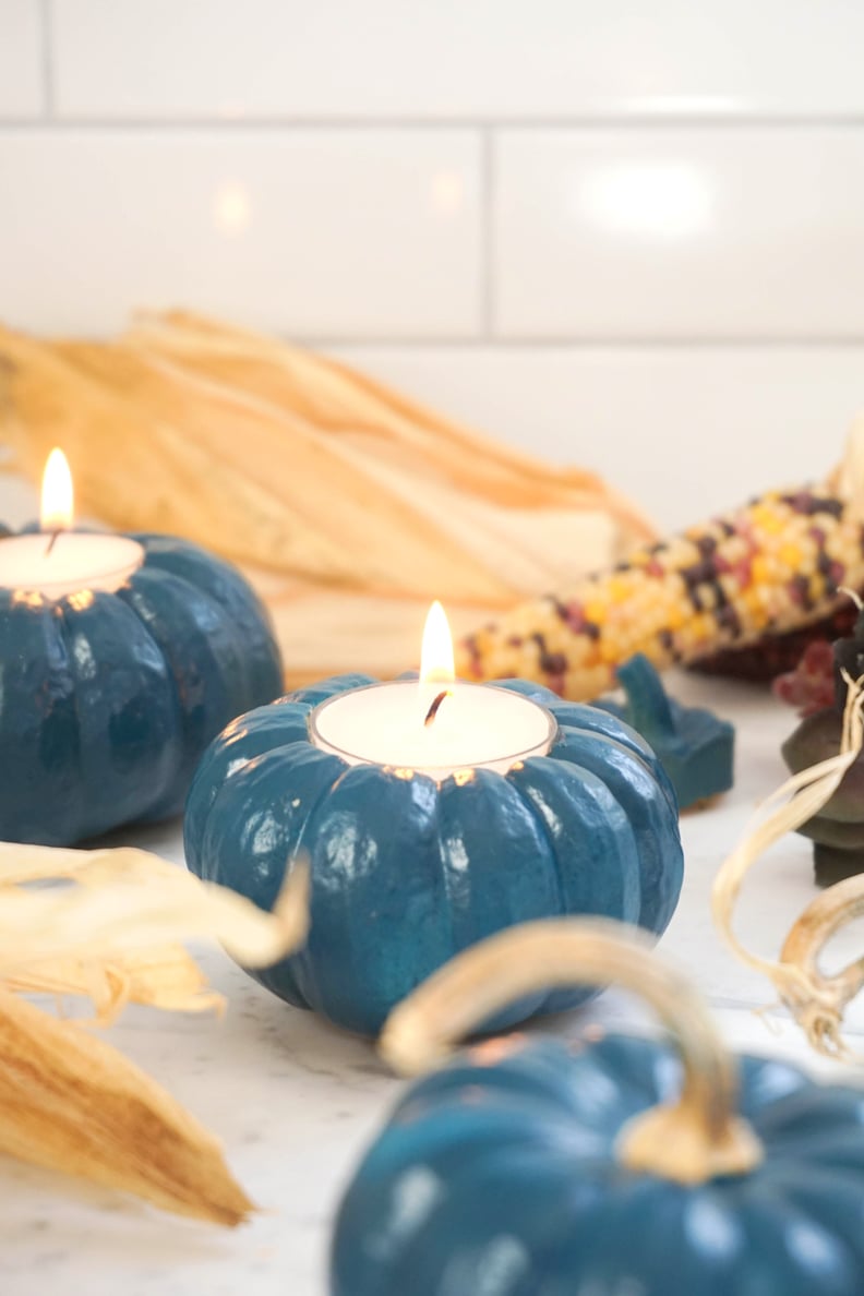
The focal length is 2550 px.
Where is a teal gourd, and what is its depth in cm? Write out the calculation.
Position in the image: (429, 847)
Opposite edges: (188, 854), (678, 842)
Size in the image = sqrt((678 - 188)^2 + (854 - 842)^2) = 490 px
Physical size: about 7.6 cm
Depth = focal length * physical size / size in the image = 2550 * 7.6 / 490 = 39.6 cm
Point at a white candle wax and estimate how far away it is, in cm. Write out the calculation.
Position in the image: (440, 740)
Opposite edges: (310, 724), (555, 728)
Size in the image = sqrt((555 - 310)^2 + (728 - 724)^2) = 245 px
Physical size: about 4.0 cm
Depth = focal length * physical size / size in the image = 2550 * 4.0 / 245 = 41.6 cm
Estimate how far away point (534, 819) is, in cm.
39.4
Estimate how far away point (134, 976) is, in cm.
38.5
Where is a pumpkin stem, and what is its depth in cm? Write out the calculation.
Position in the image: (592, 962)
Opposite edges: (452, 962), (760, 1149)
Size in the image = sqrt((760 - 452)^2 + (1149 - 962)^2) = 360 px
Physical size: about 4.1 cm
Depth = focal length * physical size / size in the image = 2550 * 4.1 / 360 = 29.0 cm
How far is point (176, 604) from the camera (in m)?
0.48
